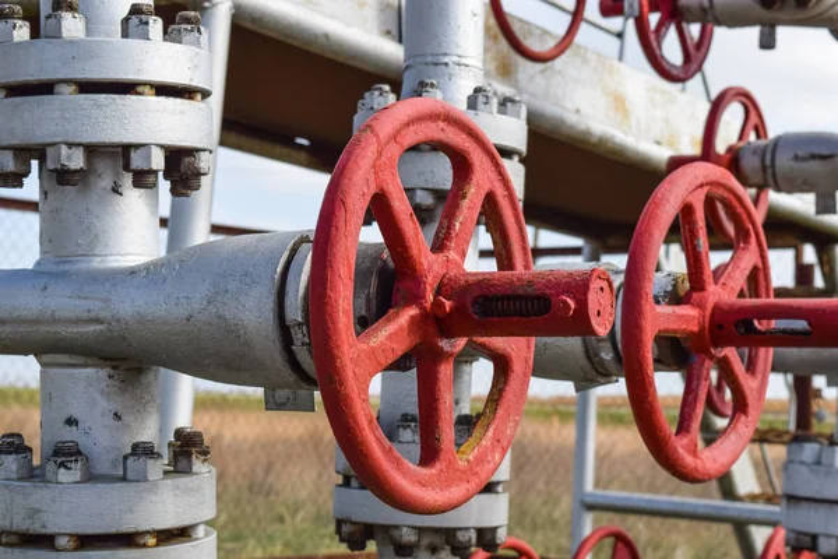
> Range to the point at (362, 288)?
Roughly 235.1 cm from the viewpoint.
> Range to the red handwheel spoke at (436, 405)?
Roughly 235.8 cm from the viewpoint.
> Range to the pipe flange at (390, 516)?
Roughly 310.0 cm from the viewpoint.
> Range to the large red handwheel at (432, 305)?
Roughly 232.7 cm from the viewpoint.
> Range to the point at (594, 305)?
Roughly 224.5 cm from the viewpoint.
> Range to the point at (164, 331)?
Roughly 242.4 cm from the viewpoint.
